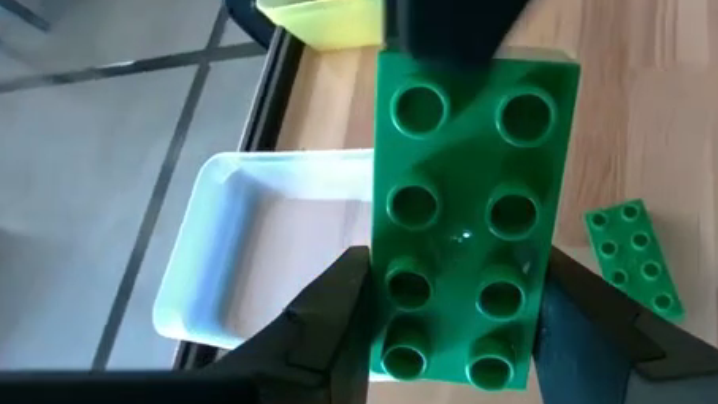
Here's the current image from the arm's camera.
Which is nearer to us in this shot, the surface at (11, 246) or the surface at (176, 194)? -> the surface at (176, 194)
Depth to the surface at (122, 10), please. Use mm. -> 2712mm
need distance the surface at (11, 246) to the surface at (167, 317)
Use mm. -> 2440mm
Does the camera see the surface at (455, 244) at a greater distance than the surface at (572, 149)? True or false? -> false
